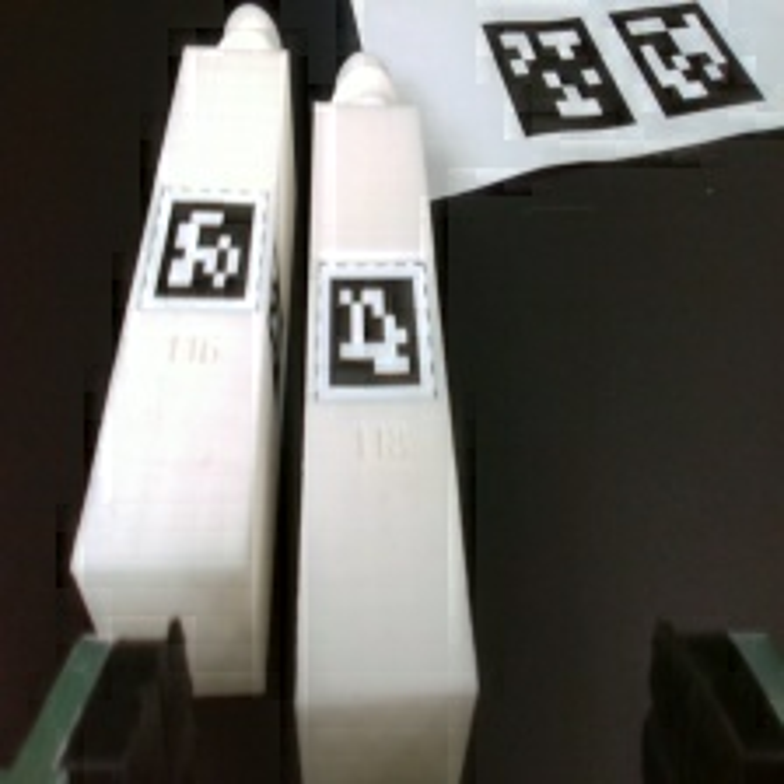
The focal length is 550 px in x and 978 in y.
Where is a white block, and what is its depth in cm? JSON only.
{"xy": [386, 642], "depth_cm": 9.6}
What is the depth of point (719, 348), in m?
0.171
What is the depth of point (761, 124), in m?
0.222
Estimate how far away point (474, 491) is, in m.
0.146
